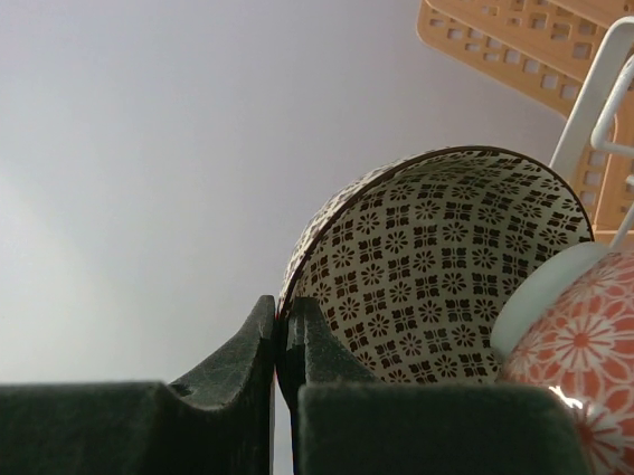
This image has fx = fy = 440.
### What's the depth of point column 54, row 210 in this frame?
0.563 m.

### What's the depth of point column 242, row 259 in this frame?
0.519 m.

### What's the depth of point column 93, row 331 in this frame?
0.555 m.

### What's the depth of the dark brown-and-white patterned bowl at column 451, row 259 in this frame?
0.186 m.

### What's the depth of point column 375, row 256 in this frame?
0.179 m.

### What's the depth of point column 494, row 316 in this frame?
0.187 m.

